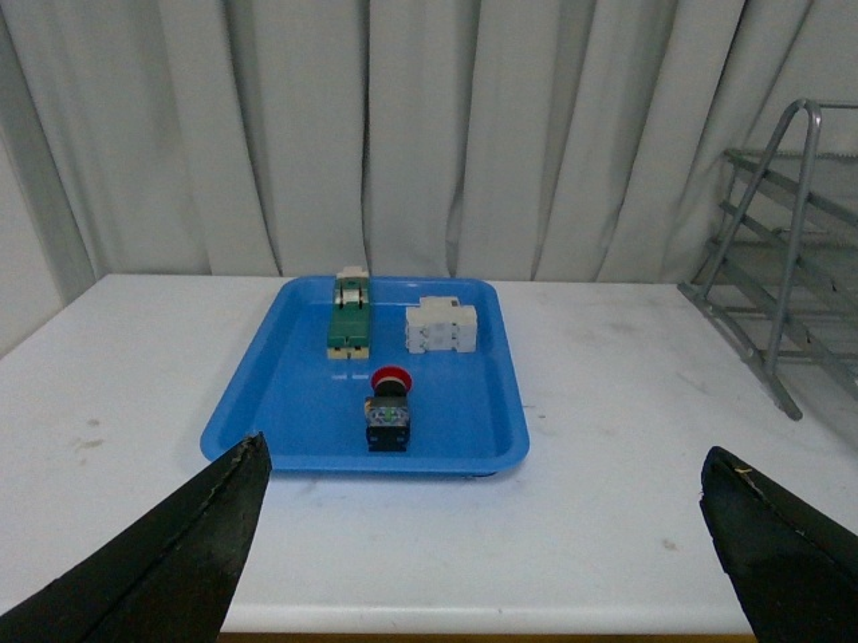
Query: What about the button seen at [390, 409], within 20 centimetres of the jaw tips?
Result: No.
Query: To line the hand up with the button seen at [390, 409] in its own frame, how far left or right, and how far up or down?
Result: 4.0 centimetres to the left, 21.7 centimetres down.
